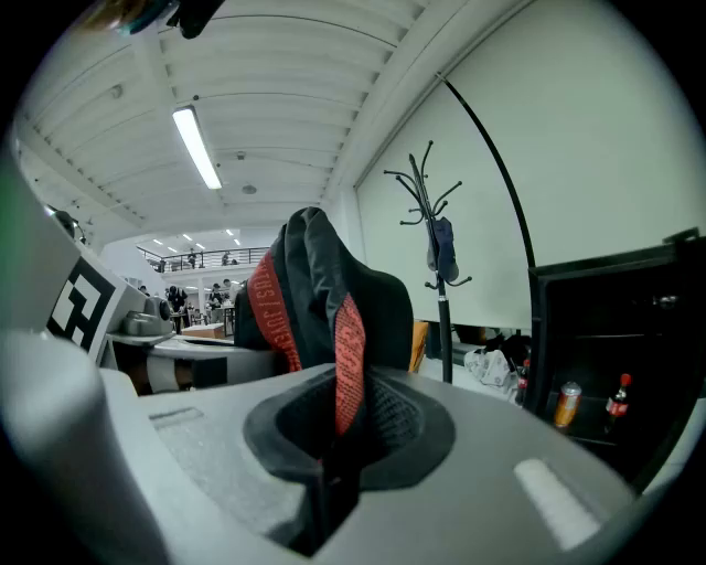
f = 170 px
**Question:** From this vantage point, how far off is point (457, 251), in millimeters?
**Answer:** 993 millimeters

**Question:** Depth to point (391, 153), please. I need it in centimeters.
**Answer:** 149.1 centimeters

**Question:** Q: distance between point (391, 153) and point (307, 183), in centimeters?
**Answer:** 159.5 centimeters

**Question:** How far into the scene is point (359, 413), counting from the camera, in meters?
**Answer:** 0.084 meters

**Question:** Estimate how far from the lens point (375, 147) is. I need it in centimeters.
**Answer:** 160.0 centimeters

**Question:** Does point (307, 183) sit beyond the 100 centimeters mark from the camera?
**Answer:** yes

